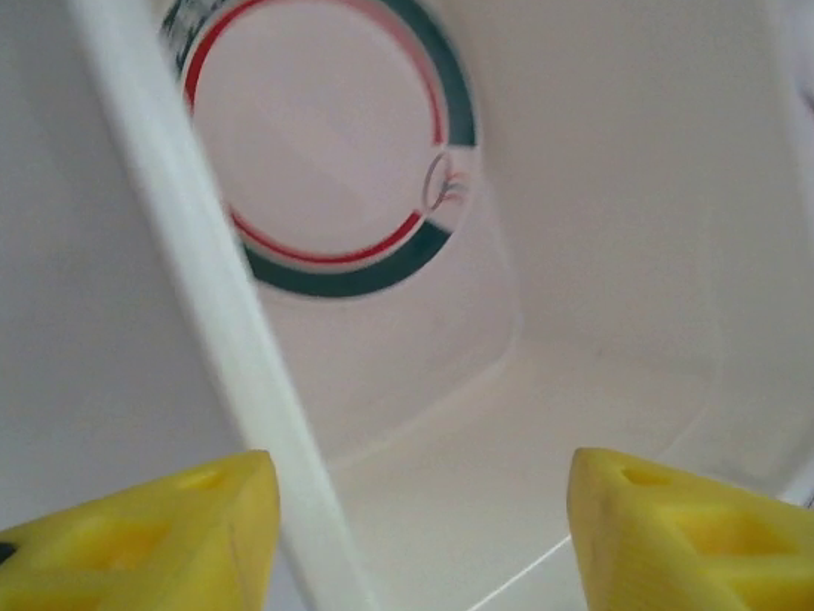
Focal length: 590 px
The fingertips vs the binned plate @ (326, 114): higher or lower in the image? lower
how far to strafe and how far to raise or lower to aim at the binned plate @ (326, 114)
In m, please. left 0.05 metres, up 0.01 metres
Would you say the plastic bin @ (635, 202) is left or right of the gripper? right
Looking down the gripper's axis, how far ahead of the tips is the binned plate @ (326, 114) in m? 0.22 metres
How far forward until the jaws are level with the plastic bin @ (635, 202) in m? 0.20 metres
